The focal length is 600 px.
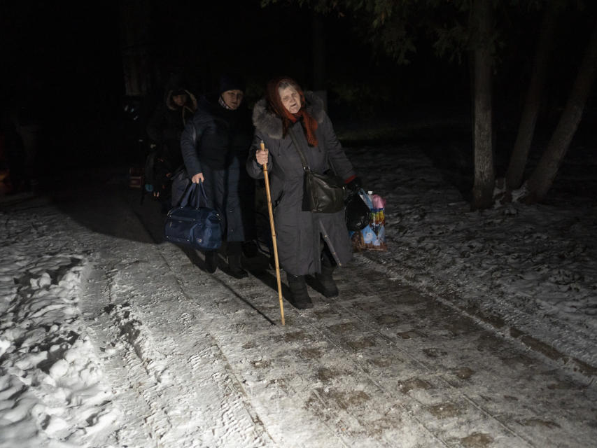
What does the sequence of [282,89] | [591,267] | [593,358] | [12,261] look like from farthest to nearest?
1. [12,261]
2. [591,267]
3. [282,89]
4. [593,358]

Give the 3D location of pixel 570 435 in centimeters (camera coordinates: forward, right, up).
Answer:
(346, 158, -123)

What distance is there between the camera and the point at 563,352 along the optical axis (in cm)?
441

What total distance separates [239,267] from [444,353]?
2.71 metres

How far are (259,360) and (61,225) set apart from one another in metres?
5.87

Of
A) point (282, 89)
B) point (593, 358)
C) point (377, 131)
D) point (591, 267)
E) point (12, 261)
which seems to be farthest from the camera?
point (377, 131)

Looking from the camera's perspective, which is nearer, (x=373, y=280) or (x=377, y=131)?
(x=373, y=280)

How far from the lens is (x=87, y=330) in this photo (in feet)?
17.0

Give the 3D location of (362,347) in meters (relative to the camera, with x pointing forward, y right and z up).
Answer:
(4.67, 0.50, -0.97)

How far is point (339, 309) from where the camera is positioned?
5.45 meters

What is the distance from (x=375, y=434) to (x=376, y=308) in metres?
1.97

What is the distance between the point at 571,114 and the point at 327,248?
4.31 m

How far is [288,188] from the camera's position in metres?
5.30

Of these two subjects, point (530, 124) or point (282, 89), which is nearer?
point (282, 89)

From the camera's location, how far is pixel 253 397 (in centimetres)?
403

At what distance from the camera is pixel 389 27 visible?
24.4 ft

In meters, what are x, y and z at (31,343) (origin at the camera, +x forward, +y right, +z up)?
(4.81, -2.13, -0.95)

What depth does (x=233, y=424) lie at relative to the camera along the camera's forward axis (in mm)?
3721

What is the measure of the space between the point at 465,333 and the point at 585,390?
1.08 m

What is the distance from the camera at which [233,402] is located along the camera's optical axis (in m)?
3.97

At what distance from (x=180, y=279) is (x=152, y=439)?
3.01 metres

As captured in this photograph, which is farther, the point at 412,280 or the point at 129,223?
the point at 129,223

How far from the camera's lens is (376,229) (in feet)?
23.2
